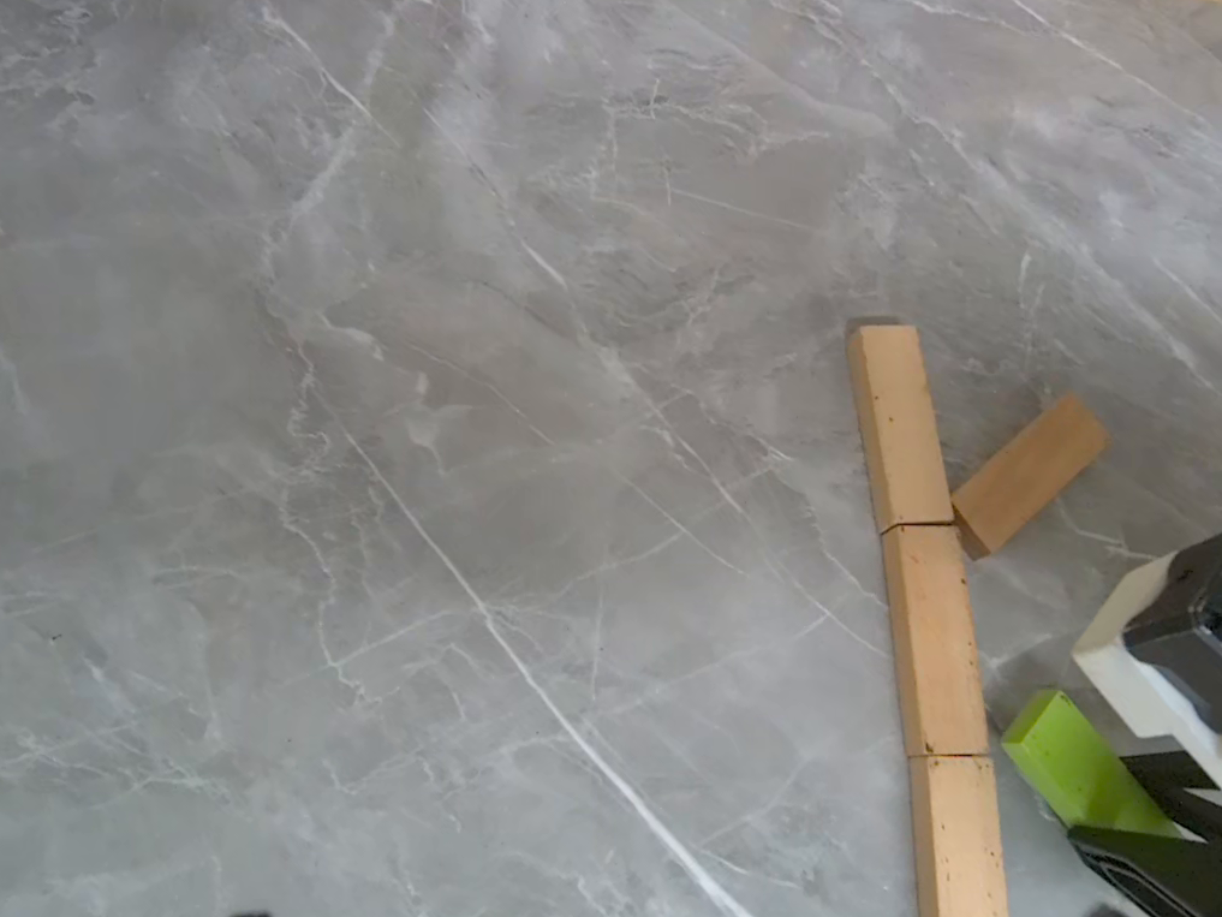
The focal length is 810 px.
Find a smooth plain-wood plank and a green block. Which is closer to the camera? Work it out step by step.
Smooth plain-wood plank: at (886, 347), depth ~ 31.4 cm
Green block: at (1071, 763), depth ~ 27.4 cm
Depths: 27.4 < 31.4
Closer to the camera: green block
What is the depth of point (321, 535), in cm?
26.9
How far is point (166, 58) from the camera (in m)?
0.308
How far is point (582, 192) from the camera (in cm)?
32.5
